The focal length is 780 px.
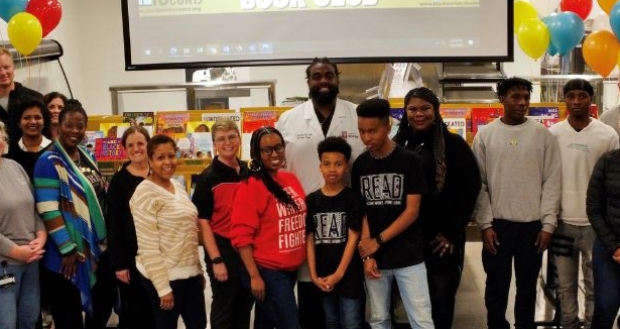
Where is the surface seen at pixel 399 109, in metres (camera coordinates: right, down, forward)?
(0.60, -0.36, 5.22)

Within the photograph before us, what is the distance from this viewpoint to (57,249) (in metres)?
3.86

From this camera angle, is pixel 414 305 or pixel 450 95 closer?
pixel 414 305

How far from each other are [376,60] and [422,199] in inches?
88.5

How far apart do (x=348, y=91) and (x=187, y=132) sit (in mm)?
1599

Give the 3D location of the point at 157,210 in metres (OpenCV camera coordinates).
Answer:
(-0.68, 0.21, 3.54)

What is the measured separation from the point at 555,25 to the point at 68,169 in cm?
369

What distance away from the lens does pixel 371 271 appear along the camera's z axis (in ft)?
11.8

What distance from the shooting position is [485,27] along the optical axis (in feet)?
18.5

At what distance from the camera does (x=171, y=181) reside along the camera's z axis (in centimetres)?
366

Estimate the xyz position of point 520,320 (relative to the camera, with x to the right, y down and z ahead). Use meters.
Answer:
(1.12, 0.83, 4.08)

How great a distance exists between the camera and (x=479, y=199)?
155 inches

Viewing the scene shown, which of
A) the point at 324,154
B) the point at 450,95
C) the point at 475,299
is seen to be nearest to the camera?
the point at 324,154

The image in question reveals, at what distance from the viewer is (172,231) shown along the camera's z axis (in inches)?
141

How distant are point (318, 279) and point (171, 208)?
74 cm

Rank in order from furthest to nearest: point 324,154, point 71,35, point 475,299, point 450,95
point 71,35 > point 450,95 > point 475,299 > point 324,154

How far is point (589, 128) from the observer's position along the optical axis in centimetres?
395

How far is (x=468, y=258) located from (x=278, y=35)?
239 cm

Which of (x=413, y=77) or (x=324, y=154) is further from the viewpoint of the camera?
(x=413, y=77)

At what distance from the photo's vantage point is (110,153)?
5613 millimetres

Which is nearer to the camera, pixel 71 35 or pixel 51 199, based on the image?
pixel 51 199

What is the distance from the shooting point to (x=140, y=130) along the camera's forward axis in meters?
3.73

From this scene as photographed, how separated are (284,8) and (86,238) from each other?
8.20 ft
